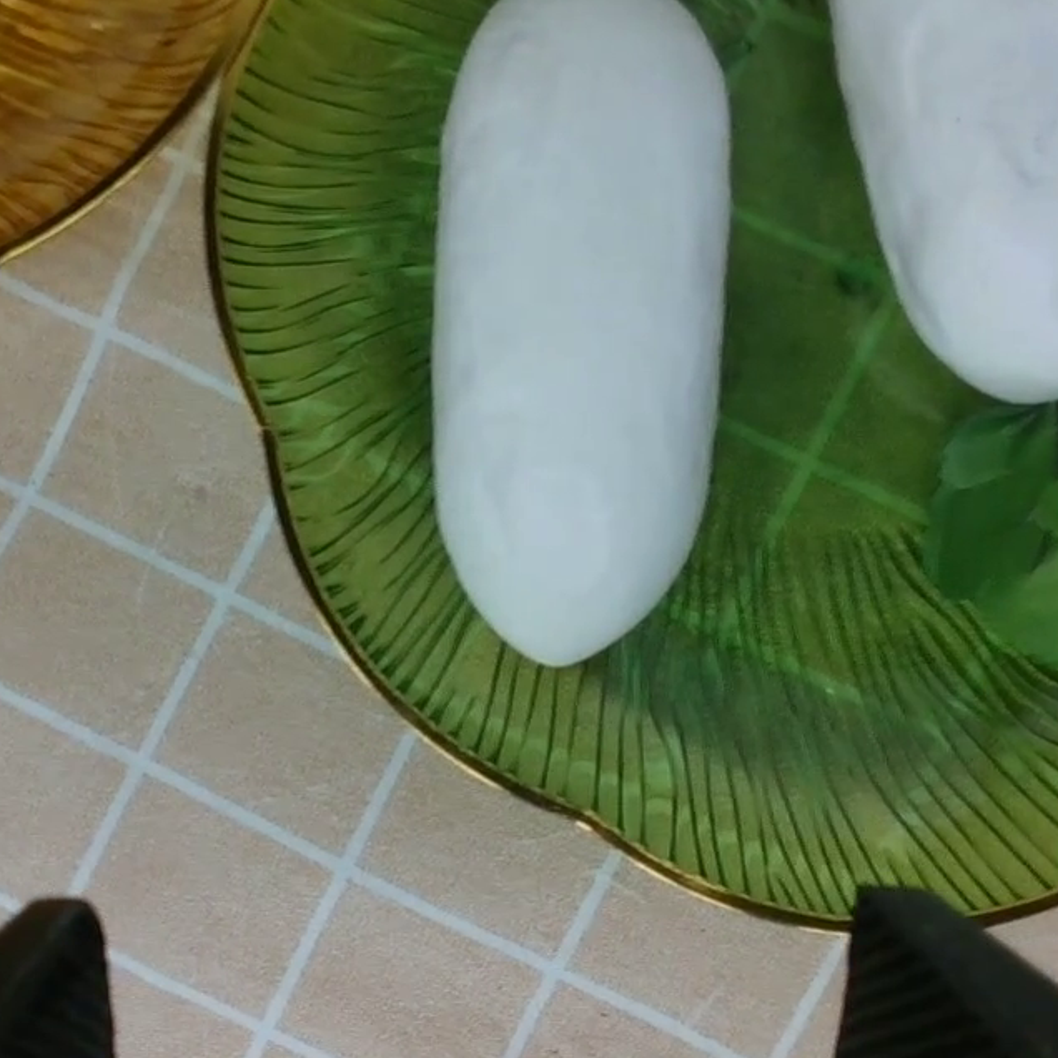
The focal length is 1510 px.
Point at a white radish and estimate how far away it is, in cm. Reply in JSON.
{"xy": [583, 158], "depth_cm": 26.4}
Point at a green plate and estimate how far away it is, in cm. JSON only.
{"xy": [812, 749], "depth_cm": 30.7}
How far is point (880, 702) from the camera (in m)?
0.309
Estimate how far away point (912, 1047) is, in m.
0.102
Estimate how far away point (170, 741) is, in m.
0.320
